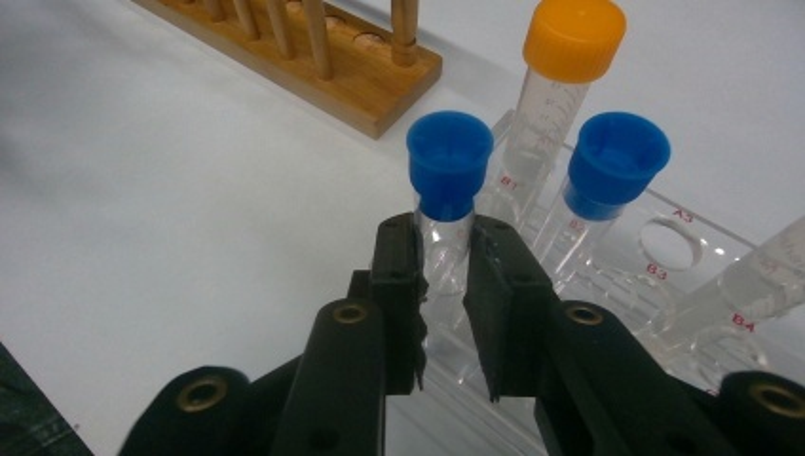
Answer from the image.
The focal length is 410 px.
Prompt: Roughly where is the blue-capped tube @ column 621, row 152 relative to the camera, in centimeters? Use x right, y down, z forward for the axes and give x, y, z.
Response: (4.2, -1.4, 7.9)

